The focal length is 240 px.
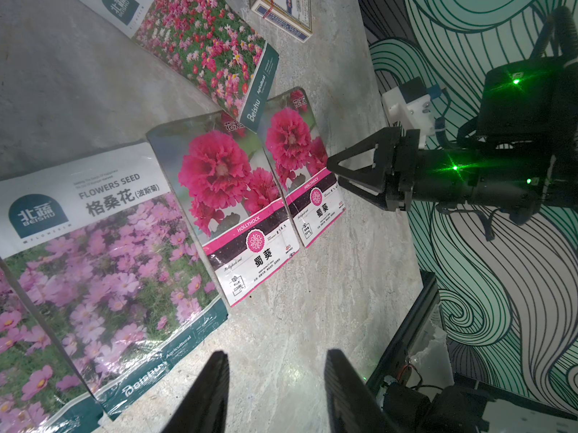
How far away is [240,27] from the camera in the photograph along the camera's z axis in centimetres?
27.2

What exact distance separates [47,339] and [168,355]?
0.274ft

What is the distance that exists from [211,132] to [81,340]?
0.19m

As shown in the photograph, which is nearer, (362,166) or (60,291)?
(60,291)

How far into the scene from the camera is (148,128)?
20.6 cm

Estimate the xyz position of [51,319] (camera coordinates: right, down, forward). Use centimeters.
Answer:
(-16.1, 6.5, 15.4)

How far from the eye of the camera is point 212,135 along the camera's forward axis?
244 mm

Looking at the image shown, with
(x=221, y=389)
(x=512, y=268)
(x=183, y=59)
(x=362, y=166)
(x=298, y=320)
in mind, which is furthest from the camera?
(x=512, y=268)

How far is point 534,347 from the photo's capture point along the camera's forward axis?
0.52 meters

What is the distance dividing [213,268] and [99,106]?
6.19 inches

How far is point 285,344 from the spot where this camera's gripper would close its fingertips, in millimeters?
216

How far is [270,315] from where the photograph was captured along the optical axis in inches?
10.96

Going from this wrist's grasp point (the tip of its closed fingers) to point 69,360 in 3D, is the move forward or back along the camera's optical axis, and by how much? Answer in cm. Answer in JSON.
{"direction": "forward", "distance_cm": 6.5}

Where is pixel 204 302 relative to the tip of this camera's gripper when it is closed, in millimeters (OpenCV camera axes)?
(-76, 24, 131)

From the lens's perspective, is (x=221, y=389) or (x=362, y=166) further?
(x=362, y=166)

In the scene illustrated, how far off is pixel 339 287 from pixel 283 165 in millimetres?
189

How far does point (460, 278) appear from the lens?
565 mm

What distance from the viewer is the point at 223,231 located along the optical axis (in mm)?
245

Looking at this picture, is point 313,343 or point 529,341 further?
point 529,341

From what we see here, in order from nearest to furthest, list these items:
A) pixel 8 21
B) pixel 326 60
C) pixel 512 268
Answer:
1. pixel 8 21
2. pixel 326 60
3. pixel 512 268

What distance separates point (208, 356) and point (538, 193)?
1.126 feet

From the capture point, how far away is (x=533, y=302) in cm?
49.4

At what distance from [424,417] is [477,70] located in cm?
52.3

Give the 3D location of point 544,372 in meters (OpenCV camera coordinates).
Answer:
(0.526, 0.301, 0.524)

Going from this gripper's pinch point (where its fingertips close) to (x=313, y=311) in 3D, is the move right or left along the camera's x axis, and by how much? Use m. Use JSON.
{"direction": "right", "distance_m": 0.036}

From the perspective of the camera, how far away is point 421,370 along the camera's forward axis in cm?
50.5

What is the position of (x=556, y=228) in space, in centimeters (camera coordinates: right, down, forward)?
(45.6, 2.0, 44.1)
